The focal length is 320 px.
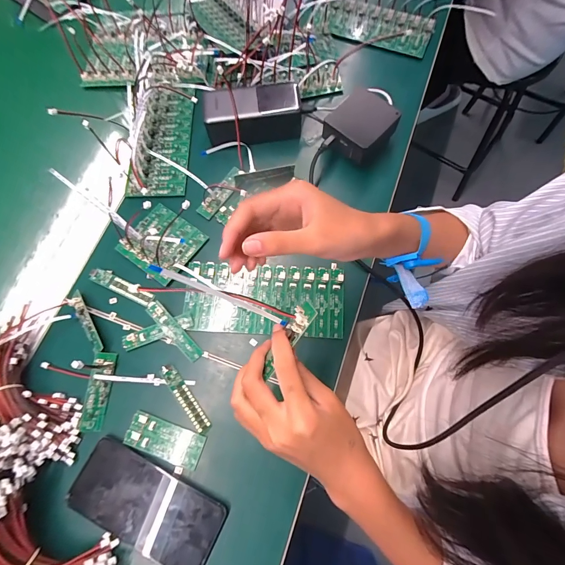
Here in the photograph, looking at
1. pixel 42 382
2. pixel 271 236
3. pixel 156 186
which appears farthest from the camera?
pixel 156 186

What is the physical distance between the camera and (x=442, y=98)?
3.366 ft

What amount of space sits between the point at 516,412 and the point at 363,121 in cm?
35.3

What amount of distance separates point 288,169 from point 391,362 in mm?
308

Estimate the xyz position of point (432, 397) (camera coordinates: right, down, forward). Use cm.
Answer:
(19.6, 15.0, 41.5)

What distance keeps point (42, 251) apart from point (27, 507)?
0.29 m

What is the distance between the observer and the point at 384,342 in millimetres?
475

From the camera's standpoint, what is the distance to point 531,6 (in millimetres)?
638

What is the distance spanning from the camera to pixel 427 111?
107.9 centimetres

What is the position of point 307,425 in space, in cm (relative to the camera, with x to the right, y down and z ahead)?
(1.8, 10.0, 22.2)

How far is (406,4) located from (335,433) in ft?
2.01

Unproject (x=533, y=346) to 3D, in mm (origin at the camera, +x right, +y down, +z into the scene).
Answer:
(185, 47, 234)

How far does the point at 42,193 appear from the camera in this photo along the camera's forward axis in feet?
1.46

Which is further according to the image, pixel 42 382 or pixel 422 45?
pixel 422 45

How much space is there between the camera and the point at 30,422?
32.6 cm

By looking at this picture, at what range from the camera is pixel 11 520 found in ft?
0.95

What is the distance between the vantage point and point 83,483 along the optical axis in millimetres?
328

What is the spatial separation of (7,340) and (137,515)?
0.758ft

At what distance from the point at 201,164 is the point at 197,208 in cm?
7.8

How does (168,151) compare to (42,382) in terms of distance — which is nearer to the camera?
(42,382)

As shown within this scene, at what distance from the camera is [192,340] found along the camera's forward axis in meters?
0.38

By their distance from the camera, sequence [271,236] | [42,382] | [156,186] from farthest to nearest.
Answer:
[156,186]
[42,382]
[271,236]

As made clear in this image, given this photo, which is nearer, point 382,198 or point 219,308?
point 219,308
